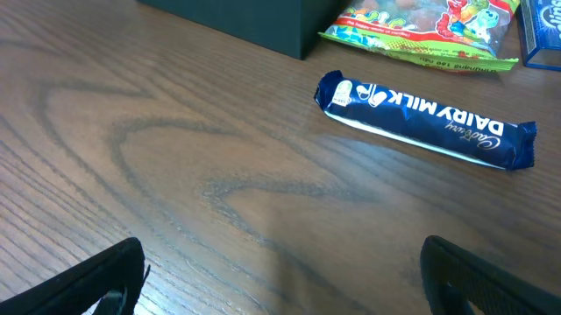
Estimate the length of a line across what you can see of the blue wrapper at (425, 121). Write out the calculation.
Actual span ~ 14.3 cm
Edge pixels: (315, 93), (533, 149)
Span in pixels = sqrt((533 - 315)**2 + (149 - 93)**2) = 225 px
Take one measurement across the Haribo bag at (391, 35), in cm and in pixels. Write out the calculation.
Actual span ~ 14.6 cm
Edge pixels: (322, 35), (503, 35)
Span in pixels = 503 - 322 = 181 px
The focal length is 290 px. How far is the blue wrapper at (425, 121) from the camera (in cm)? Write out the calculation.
Depth = focal length * actual span / span in pixels = 290 * 14.3 / 225 = 18.4 cm
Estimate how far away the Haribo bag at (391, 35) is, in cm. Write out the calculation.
Depth = focal length * actual span / span in pixels = 290 * 14.6 / 181 = 23.4 cm
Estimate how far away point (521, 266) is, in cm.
16.4
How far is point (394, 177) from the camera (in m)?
0.194
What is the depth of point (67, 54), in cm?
26.9
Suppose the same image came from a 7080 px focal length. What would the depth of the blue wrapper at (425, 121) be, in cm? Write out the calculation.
Depth = focal length * actual span / span in pixels = 7080 * 14.3 / 225 = 450.0 cm
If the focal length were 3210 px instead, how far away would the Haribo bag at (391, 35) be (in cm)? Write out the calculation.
Depth = focal length * actual span / span in pixels = 3210 * 14.6 / 181 = 258.9 cm
